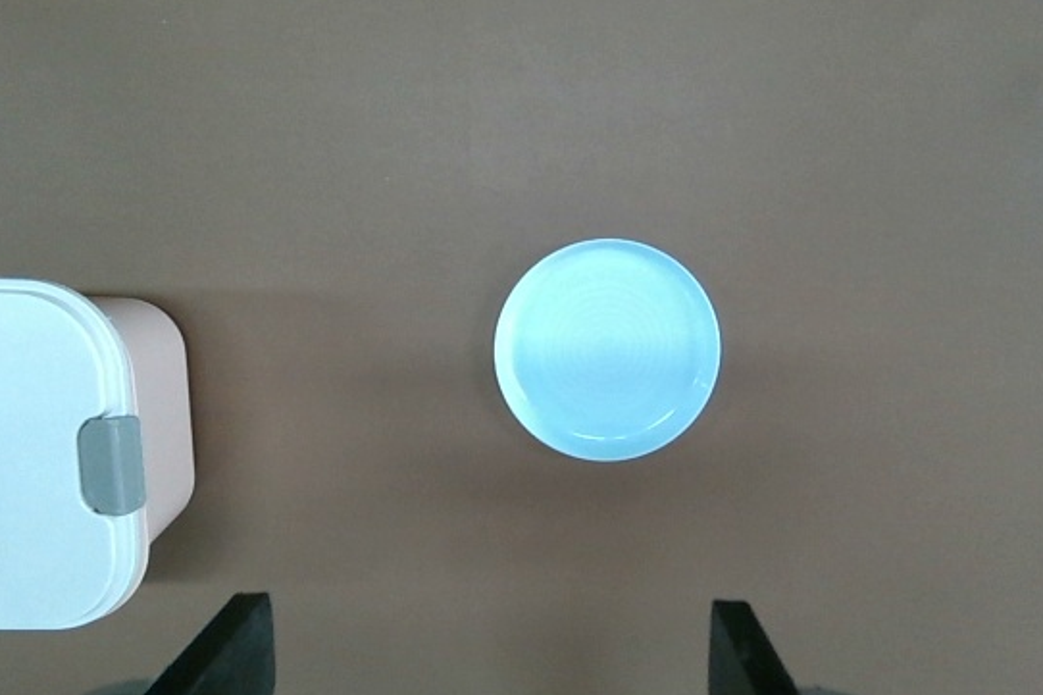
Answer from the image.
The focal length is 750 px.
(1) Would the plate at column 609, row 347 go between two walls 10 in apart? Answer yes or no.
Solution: Yes.
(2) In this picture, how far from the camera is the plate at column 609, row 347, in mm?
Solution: ~622 mm.
